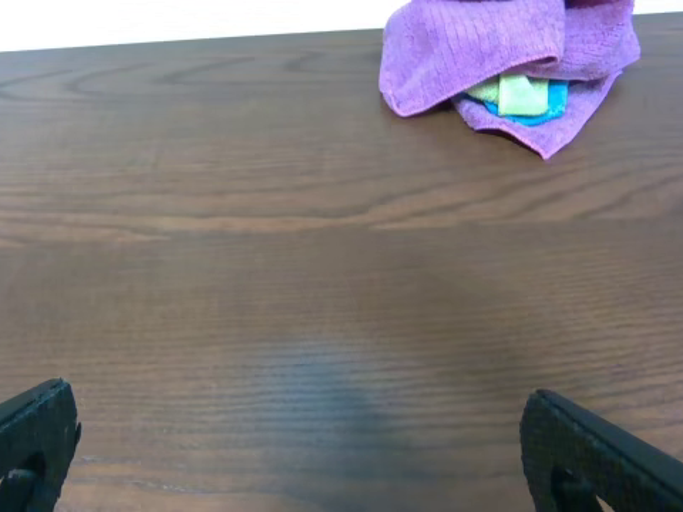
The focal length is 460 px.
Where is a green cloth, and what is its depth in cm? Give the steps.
Location: (517, 91)
Endpoints: (507, 76), (507, 114)
Apparent span = 114 - 76 = 38 px
True span ≈ 3.0 cm
Distance from the camera = focal length × true span / apparent span = 460 × 3.0 / 38 = 36.3 cm
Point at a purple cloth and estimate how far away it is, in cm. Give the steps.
Location: (457, 41)
Endpoints: (380, 79), (613, 79)
Apparent span = 613 - 380 = 233 px
True span ≈ 21.3 cm
Distance from the camera = focal length × true span / apparent span = 460 × 21.3 / 233 = 42.1 cm
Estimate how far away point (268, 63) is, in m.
0.506
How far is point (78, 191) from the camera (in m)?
0.369
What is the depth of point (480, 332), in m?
0.261
